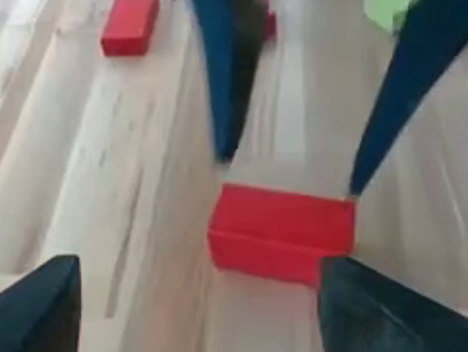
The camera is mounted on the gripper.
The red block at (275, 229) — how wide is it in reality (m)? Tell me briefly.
To grasp the red block at (275, 229), the gripper must open about 0.039m.

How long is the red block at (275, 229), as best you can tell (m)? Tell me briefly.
The longest visible dimension of the red block at (275, 229) is 0.059m.

